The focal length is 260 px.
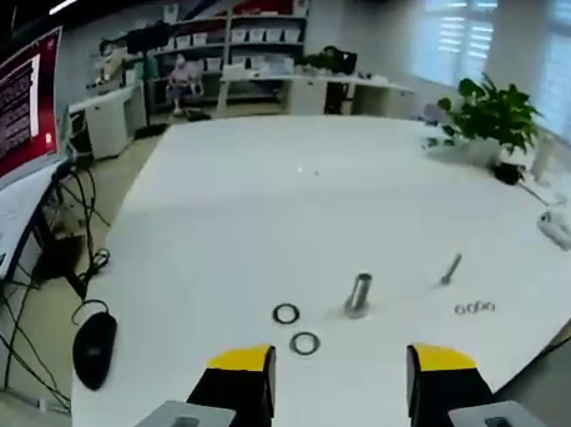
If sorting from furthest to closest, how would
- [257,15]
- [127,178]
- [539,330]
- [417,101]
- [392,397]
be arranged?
[257,15]
[417,101]
[127,178]
[539,330]
[392,397]

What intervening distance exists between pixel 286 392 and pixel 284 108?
132.79 inches

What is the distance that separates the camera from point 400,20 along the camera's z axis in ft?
10.93

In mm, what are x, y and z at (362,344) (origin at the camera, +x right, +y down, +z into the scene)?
(88, 159, 283)

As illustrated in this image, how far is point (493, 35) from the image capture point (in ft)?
5.80

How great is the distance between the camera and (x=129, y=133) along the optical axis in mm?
3087

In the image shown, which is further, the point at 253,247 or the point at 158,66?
the point at 158,66

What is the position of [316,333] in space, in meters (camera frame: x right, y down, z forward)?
(0.034, 0.147, 0.301)

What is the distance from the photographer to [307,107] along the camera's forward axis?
2.83 metres

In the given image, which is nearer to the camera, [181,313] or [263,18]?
[181,313]

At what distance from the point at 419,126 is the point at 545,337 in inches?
46.18

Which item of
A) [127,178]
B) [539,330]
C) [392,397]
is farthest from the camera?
[127,178]

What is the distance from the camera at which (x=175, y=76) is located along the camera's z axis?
11.904ft

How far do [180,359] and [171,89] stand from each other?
443.8 centimetres

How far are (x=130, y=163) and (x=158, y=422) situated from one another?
3193 millimetres

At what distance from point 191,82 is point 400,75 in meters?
3.37

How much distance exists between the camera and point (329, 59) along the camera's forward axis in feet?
9.67

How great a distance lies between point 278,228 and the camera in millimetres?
470

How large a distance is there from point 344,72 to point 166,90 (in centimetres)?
293.9

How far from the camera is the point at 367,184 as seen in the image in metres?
0.61

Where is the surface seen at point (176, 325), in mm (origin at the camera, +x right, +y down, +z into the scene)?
(-151, 142, 308)

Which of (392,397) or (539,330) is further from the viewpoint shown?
(539,330)

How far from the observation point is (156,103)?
13.053 ft
